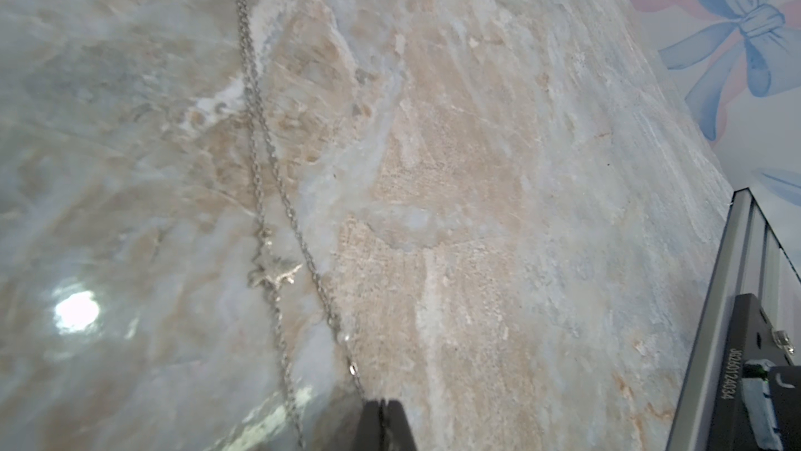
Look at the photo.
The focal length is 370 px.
How far do I need to slide sideways to line up with the black plate located at (x=729, y=376), in cm? Estimate: 20.7 centimetres right.
Quick check: fingertips to the black plate located at (x=729, y=376), along the approach axis, how far, in cm? Approx. 9.3 centimetres.
